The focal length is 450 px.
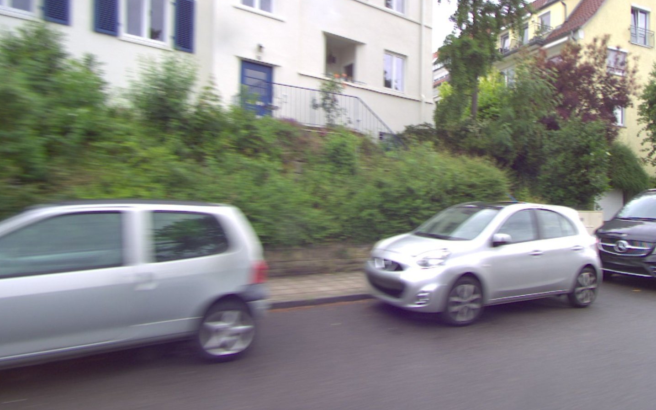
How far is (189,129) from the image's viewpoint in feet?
30.8

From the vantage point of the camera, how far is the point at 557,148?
44.1 ft

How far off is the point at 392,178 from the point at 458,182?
183 centimetres

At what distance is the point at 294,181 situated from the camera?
8.59m

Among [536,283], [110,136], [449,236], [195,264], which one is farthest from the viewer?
[110,136]

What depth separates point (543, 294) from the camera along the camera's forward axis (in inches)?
276

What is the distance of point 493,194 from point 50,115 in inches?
367

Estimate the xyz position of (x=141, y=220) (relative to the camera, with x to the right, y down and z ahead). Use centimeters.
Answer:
(-162, 13, 404)

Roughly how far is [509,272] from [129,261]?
14.9 ft

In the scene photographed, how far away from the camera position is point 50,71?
332 inches

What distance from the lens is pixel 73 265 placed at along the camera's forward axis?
3.66 metres

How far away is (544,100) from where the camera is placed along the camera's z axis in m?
13.9

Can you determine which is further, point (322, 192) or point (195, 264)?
point (322, 192)

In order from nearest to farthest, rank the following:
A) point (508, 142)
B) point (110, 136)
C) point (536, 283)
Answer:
1. point (536, 283)
2. point (110, 136)
3. point (508, 142)

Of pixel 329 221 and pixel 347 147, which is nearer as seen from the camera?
pixel 329 221

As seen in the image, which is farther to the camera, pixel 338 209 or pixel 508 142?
pixel 508 142

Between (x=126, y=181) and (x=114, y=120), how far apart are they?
196 centimetres

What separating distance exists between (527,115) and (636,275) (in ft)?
20.8

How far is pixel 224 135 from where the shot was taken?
32.0ft

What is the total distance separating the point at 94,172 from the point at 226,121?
11.2ft

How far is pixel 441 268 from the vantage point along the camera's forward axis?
17.6 feet

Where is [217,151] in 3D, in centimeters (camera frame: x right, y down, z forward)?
(-223, -104, 934)

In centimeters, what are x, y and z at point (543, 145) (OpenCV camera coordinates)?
(667, -178, 1352)
